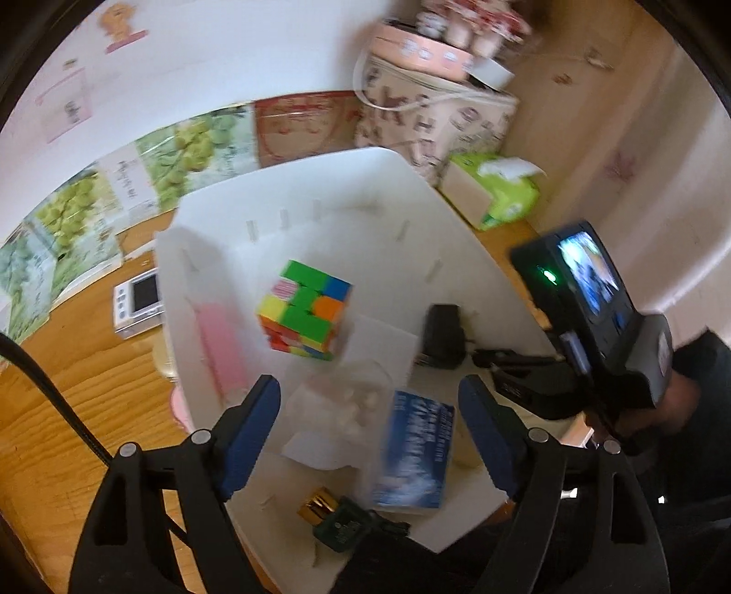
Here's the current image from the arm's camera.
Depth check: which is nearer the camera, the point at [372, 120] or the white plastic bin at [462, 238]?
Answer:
The white plastic bin at [462, 238] sits closer.
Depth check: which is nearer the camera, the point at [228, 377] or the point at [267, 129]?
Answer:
The point at [228, 377] sits closer.
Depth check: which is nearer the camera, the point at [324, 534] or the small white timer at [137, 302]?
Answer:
The point at [324, 534] sits closer.
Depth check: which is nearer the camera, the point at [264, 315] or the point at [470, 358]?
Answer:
The point at [264, 315] sits closer.
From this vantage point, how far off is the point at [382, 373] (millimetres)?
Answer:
The point at [382, 373] sits about 219 millimetres away.
